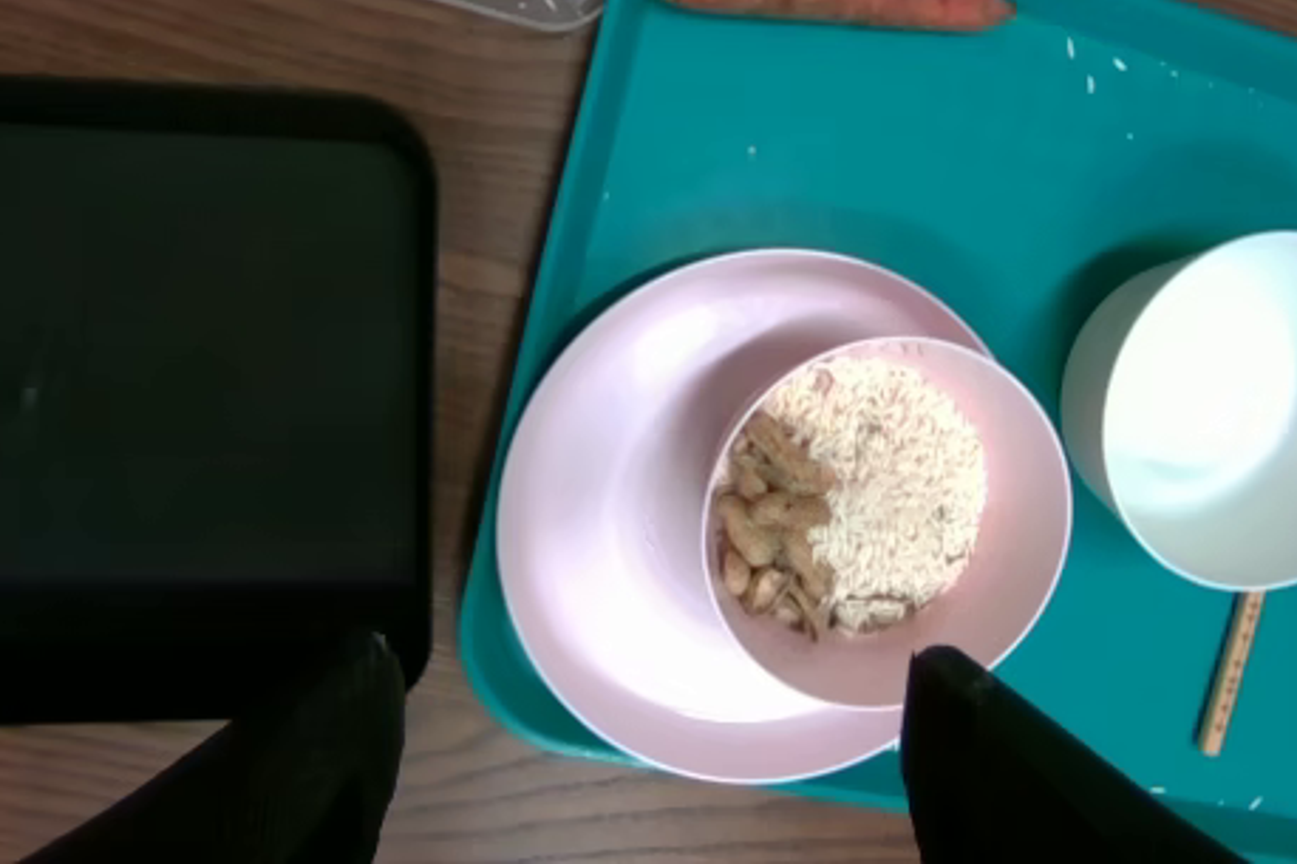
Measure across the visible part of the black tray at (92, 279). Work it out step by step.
True span: about 19.9 cm
Edge pixels: (92, 83), (92, 718)
Span in the image = 718 - 83 = 635 px
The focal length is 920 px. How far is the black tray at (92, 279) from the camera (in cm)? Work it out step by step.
Depth = focal length * true span / span in the image = 920 * 19.9 / 635 = 28.8 cm
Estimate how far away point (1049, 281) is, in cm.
33.2
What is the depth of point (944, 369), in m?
0.298
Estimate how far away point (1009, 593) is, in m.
0.304
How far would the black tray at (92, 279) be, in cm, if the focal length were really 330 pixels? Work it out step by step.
Depth = focal length * true span / span in the image = 330 * 19.9 / 635 = 10.3 cm
